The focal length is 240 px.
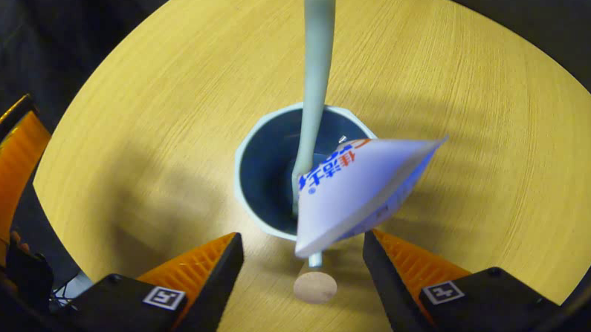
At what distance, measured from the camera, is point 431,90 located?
24.0 cm

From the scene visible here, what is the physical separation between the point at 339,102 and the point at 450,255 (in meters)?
0.230

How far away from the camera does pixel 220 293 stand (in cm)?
10.0

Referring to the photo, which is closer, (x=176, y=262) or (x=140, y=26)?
(x=176, y=262)

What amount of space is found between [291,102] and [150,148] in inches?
8.40

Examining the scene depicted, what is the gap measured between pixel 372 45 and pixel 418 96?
100mm

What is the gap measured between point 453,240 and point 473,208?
0.046 m

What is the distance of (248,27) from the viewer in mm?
294

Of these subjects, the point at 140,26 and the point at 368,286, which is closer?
the point at 368,286

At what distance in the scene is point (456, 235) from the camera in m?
0.204

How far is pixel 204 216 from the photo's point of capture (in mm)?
256

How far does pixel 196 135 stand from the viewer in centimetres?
27.7

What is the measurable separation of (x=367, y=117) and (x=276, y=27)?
20.3cm

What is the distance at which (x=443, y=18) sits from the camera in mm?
262

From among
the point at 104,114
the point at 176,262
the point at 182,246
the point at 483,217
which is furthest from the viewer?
the point at 104,114

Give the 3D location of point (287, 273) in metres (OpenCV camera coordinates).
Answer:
(-0.009, 0.127, 0.223)

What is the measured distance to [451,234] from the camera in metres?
0.206

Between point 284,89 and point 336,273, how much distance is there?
0.236m

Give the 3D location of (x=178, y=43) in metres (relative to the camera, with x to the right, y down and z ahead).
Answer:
(-0.210, -0.235, 0.328)

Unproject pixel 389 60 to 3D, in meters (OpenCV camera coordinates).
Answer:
(0.120, -0.149, 0.256)

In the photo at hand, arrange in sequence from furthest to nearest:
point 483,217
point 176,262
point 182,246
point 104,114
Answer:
point 104,114
point 182,246
point 483,217
point 176,262

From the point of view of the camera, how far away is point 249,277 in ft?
0.747

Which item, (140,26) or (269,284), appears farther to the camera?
(140,26)
